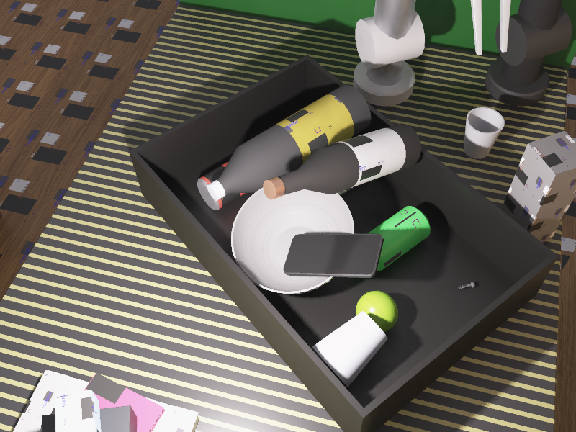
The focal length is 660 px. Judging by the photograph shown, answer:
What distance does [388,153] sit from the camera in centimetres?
106.9

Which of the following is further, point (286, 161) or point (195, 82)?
point (195, 82)

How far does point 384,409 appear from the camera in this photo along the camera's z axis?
915mm

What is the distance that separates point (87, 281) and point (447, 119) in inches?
30.17

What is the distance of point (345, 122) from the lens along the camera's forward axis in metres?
1.139

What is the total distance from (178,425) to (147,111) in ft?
2.233

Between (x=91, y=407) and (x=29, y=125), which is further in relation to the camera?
(x=29, y=125)

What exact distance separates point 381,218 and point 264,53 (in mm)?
510

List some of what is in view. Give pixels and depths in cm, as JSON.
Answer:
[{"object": "bowl", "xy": [276, 230], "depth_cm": 112.4}, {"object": "cup", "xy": [351, 346], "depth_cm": 95.6}, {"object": "box", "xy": [543, 185], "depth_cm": 102.5}, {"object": "bottle", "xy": [293, 141], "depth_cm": 109.9}]

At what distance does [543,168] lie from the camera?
101.2 centimetres

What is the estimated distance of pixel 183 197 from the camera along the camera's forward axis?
1233 mm

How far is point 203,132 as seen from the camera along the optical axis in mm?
1225

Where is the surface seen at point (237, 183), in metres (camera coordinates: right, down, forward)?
(-0.083, -0.052, 1.081)

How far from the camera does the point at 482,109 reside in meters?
1.256

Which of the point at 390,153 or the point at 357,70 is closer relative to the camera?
the point at 390,153

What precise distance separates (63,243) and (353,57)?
734mm

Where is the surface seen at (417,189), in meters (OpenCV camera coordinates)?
(0.236, -0.049, 1.209)

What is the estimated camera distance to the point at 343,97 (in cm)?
114.8
